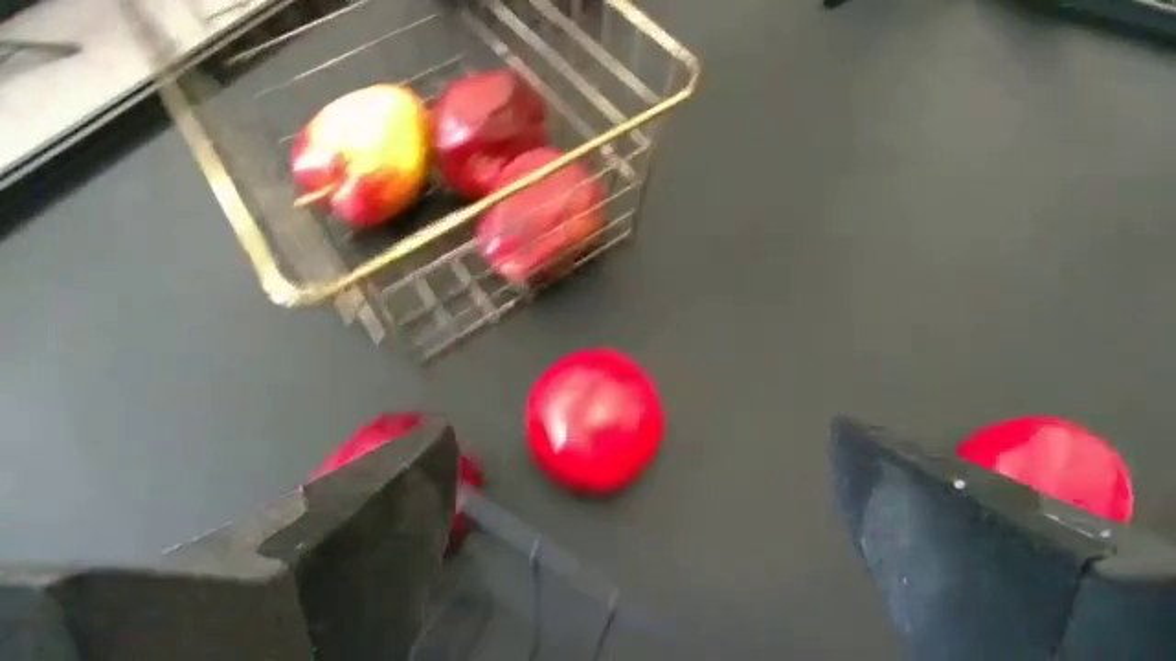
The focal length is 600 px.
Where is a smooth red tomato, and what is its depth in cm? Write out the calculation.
Position in the image: (594, 404)
Opposite edges: (546, 469), (644, 370)
Apparent span = sqrt((644 - 546)**2 + (469 - 370)**2) = 139 px
Actual span ~ 6.7 cm
Distance from the camera = focal length * actual span / apparent span = 600 * 6.7 / 139 = 28.9 cm
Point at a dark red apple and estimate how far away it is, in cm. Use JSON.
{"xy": [541, 226], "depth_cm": 33.1}
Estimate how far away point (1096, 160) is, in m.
0.418
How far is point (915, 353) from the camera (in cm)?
34.3
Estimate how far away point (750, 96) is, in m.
0.451
